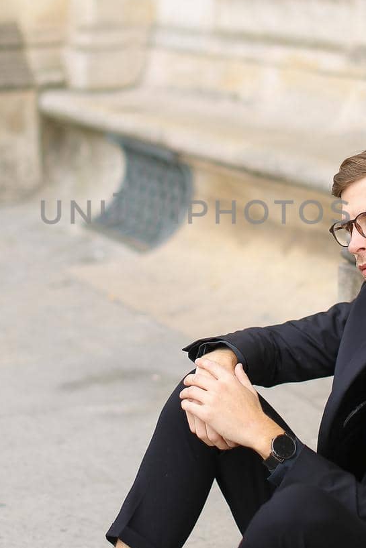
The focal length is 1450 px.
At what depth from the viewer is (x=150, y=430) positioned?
4.30 meters

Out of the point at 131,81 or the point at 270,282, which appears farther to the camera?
the point at 131,81

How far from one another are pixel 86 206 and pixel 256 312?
1975 millimetres

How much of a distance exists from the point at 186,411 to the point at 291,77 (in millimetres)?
3587

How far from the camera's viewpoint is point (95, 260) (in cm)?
648

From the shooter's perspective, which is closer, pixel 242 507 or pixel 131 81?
pixel 242 507

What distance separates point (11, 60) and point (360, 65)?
229 centimetres

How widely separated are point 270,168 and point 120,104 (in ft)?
5.49

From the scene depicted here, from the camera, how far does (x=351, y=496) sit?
2.52 meters

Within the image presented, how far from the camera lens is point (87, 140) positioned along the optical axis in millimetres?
7367

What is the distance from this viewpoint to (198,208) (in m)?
6.32

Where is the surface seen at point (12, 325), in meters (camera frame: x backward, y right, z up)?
(-5.42, -0.64, -0.19)

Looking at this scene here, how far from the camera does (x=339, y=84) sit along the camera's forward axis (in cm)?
589

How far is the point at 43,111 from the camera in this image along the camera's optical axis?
7.40 metres

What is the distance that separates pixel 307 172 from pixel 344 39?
3.11ft

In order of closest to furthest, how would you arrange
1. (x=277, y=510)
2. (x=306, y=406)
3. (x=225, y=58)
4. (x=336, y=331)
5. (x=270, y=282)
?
1. (x=277, y=510)
2. (x=336, y=331)
3. (x=306, y=406)
4. (x=270, y=282)
5. (x=225, y=58)

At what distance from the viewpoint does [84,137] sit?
291 inches

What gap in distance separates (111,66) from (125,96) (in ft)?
0.73

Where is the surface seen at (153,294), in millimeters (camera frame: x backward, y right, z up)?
(-5854, -119, -83)

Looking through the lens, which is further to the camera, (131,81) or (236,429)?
(131,81)

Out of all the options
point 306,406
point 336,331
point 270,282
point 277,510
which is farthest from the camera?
point 270,282

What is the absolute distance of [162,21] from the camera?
24.1ft

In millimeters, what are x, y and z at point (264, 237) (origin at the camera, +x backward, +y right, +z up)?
(-5896, 333, 150)
